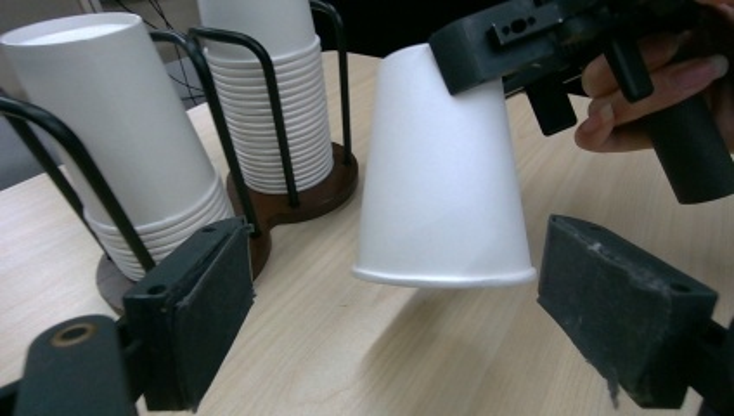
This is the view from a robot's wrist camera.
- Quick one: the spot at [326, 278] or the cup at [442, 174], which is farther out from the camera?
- the spot at [326, 278]
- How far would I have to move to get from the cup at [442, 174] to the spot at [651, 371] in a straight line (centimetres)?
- 8.7 cm
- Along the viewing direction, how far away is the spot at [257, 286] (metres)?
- 0.229 m
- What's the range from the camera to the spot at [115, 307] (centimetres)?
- 20.9 cm
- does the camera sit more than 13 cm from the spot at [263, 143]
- yes
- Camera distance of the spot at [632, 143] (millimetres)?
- 190 mm
